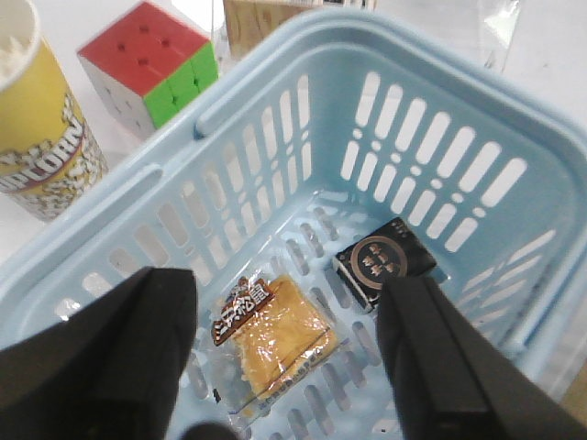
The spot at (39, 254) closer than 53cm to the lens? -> Yes
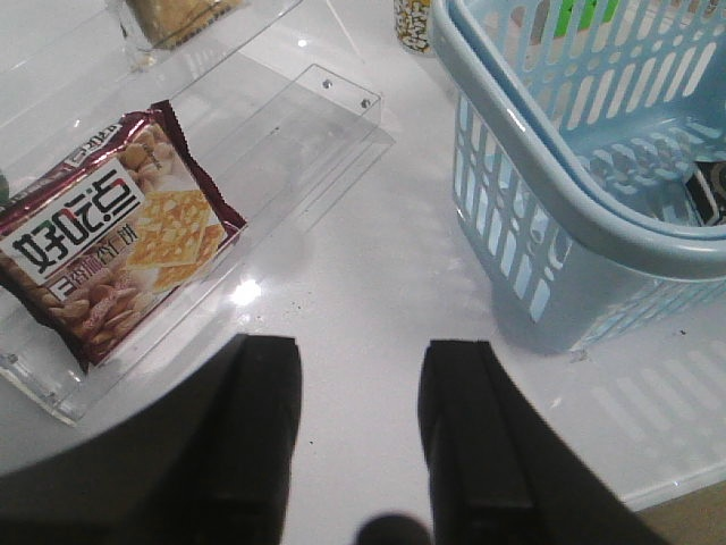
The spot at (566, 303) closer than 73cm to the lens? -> Yes
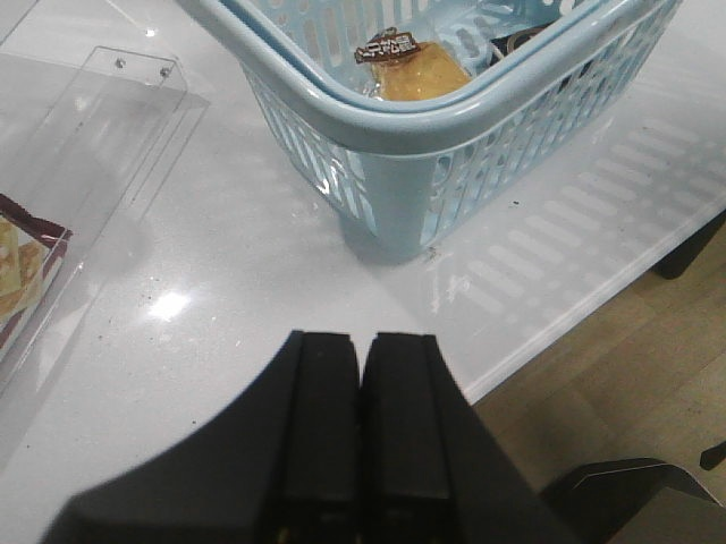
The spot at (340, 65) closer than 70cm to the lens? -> Yes
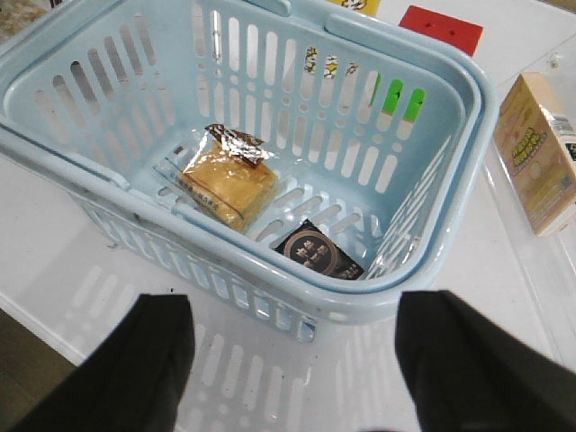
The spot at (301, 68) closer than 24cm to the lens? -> No
